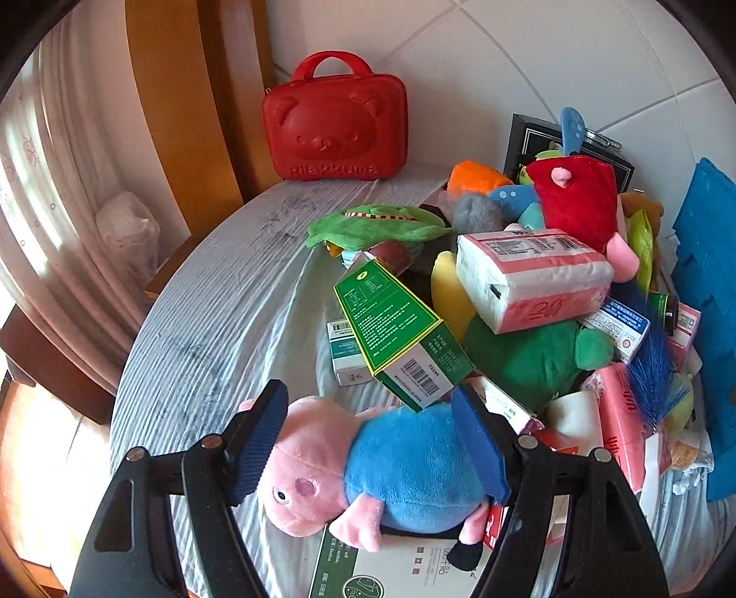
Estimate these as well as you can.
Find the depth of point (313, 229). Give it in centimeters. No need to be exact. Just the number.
39
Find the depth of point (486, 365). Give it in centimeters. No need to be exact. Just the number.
20
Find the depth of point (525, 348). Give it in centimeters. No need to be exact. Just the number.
19
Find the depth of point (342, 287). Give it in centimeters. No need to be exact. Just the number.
27
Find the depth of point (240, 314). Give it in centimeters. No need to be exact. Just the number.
35
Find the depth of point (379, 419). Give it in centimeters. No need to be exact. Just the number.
19
